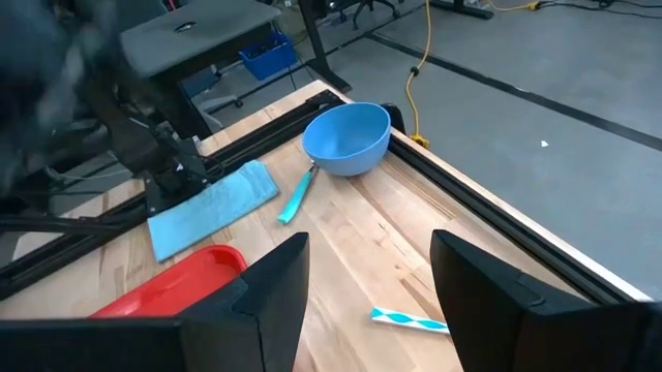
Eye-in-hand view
### What's the z-distance of pixel <619, 114> from the camera? Tell me briefly.
From the lens, pixel <619, 114> is about 166.7 centimeters away.

### What depth would a depth sensor at the camera report for pixel <236, 180>? Tell me briefly.
The distance between the lens and pixel <236, 180> is 65.1 centimeters.

### What's the camera depth reading for pixel <176, 148>? Tell me briefly.
Seen from the camera, pixel <176, 148> lies at a depth of 62.9 centimeters.

### How far from the camera would you say pixel <104, 219> is? Tell me briefly.
From where the picture was taken, pixel <104, 219> is about 62.2 centimeters away.

